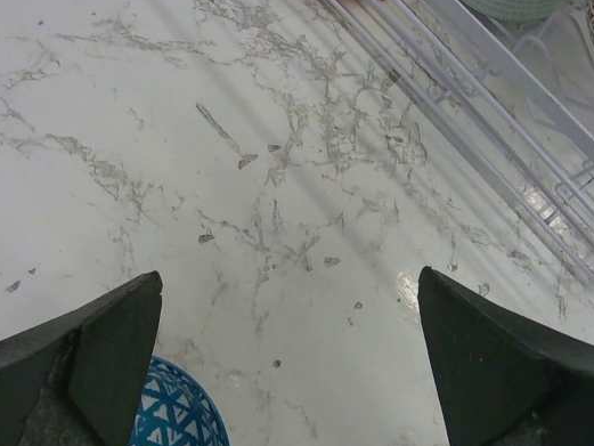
Order the point at (226, 337) and the point at (24, 342) by distance to the camera: which is closest? -> The point at (24, 342).
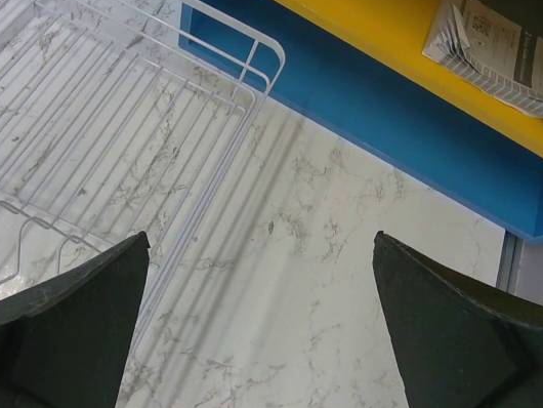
Order the point at (535, 162) and the point at (176, 345) by distance to the camera: which is closest? -> The point at (176, 345).
